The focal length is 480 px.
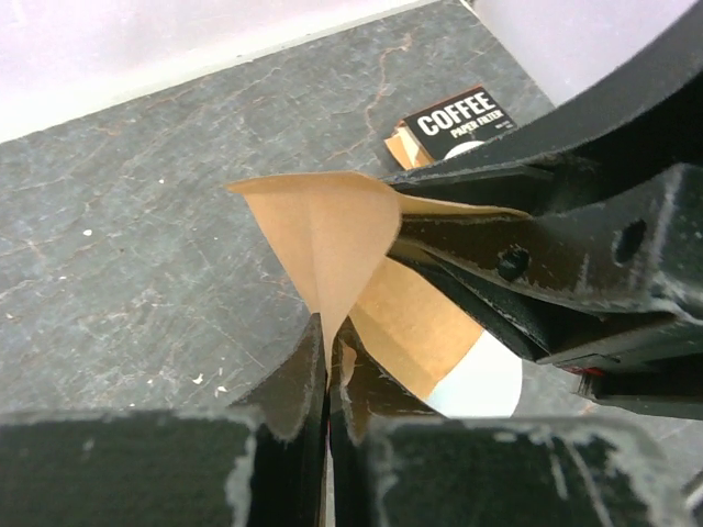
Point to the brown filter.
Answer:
(330, 225)

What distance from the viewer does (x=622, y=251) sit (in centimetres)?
8.2

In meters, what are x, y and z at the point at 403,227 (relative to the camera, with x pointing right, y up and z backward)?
(0.016, 0.011, -0.144)

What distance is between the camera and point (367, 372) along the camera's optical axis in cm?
9.5

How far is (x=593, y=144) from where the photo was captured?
0.104 m

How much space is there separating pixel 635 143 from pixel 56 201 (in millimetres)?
564

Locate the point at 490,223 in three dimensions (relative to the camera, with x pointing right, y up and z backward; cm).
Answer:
(3.6, 1.0, -12.4)

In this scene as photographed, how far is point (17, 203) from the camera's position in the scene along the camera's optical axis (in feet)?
1.644

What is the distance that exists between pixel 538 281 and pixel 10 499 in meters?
0.098

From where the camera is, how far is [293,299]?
51.4 centimetres

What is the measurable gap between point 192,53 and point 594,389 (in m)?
0.615

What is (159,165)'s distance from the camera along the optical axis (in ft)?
1.798

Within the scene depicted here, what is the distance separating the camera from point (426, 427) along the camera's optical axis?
0.034m

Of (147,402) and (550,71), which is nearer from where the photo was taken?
(147,402)

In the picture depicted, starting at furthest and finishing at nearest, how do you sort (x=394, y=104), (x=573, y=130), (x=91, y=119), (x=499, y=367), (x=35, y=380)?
(x=394, y=104), (x=91, y=119), (x=35, y=380), (x=499, y=367), (x=573, y=130)

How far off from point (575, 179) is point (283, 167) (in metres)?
0.490

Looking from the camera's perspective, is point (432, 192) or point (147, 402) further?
point (147, 402)

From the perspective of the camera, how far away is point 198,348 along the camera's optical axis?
1.567 feet
